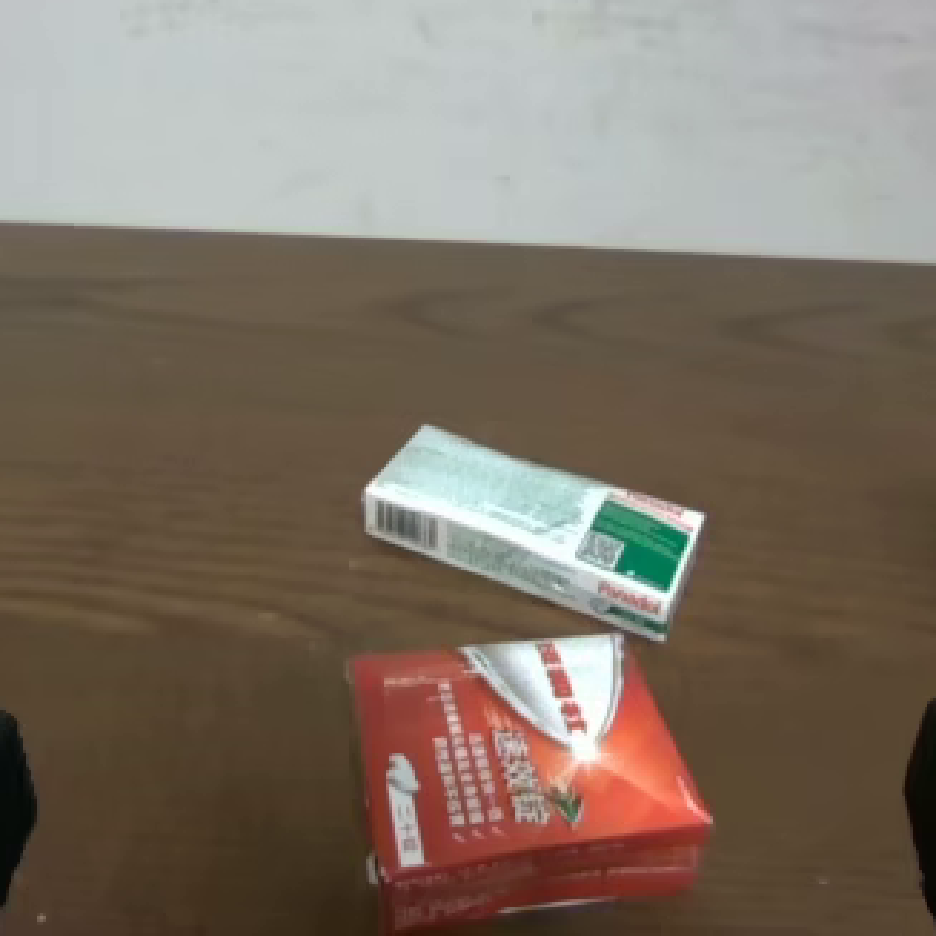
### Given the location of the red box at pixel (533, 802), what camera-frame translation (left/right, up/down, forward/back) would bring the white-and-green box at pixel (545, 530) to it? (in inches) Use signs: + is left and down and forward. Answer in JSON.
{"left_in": 0.5, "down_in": 2.2, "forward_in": -3.9}

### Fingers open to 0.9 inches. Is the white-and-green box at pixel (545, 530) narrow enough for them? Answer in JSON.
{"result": false}

